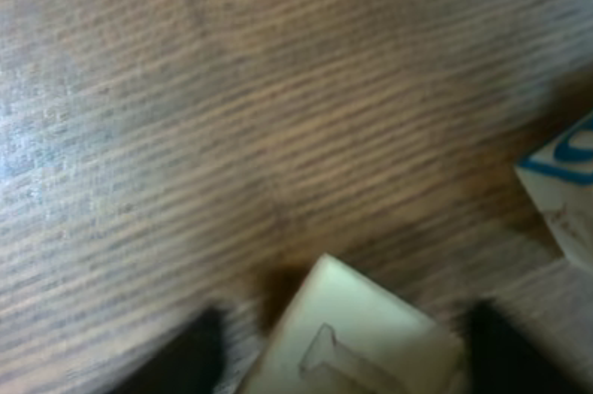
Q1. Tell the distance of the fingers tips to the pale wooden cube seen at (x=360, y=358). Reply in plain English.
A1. Distance from the fingertips to the pale wooden cube seen at (x=360, y=358): 9 mm.

